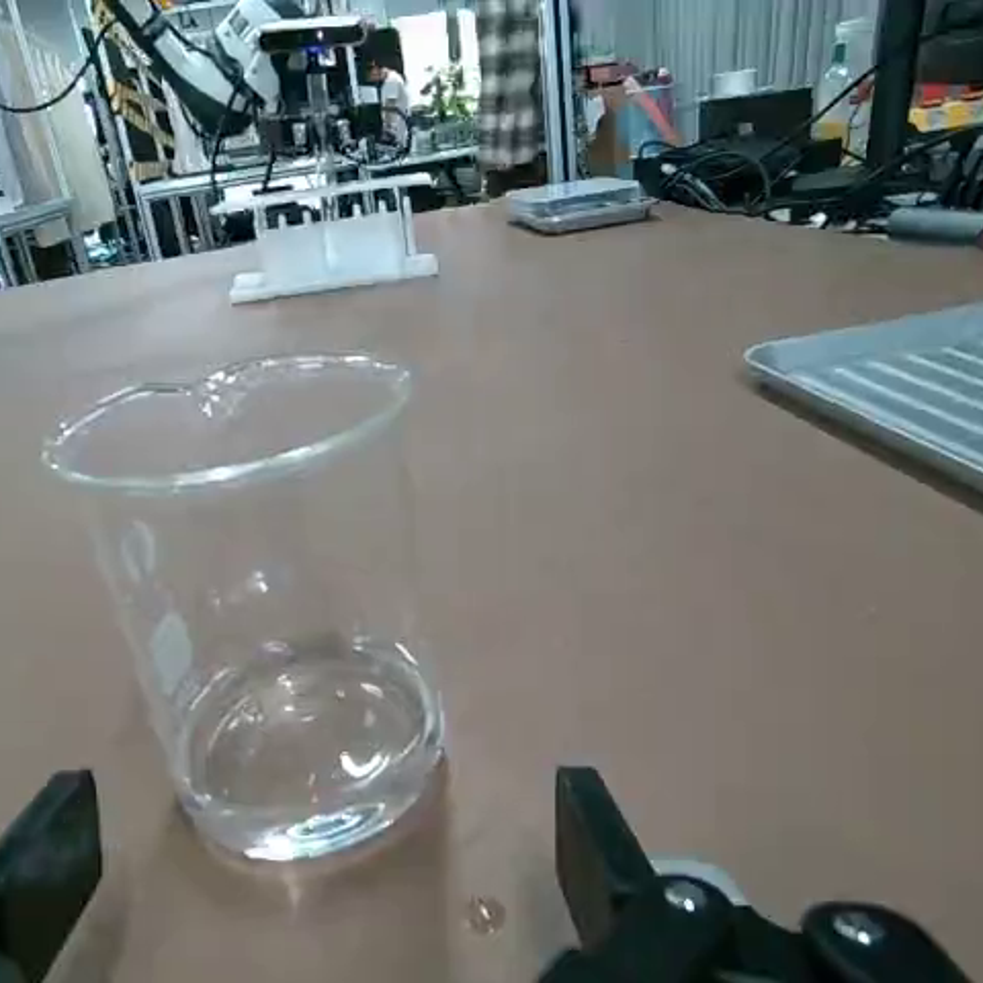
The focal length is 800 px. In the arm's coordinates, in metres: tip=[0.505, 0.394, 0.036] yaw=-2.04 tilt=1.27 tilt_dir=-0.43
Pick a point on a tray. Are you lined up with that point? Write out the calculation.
Tray: at (932, 383)
Spot straight below the gripper: (360, 893)
Gap right in the picture ~ 0.267 m
Gap up in the picture ~ 0.234 m
Picture right, in the arm's axes = (cos(yaw), sin(yaw)) = (cos(-2.04), sin(-2.04)) = (-0.452, -0.892)
Picture up, in the arm's axes = (-sin(yaw), cos(yaw)) = (0.892, -0.452)
Move = gap right * picture right + gap up * picture up = 0.267 * (-0.452, -0.892) + 0.234 * (0.892, -0.452) = (0.088, -0.344) m
Target = tip + move = (0.505, 0.394) + (0.088, -0.344) = (0.593, 0.050) m
Length of the move = sqrt(0.088**2 + (-0.344)**2) = 0.355 m
Lined up (within 0.02 m)? 0.355 >= 0.02, so no
